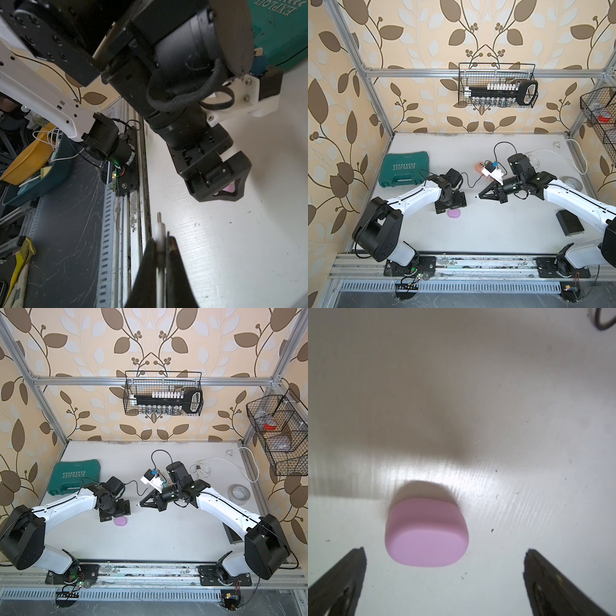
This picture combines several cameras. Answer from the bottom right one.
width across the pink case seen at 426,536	5 cm
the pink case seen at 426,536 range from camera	11 cm
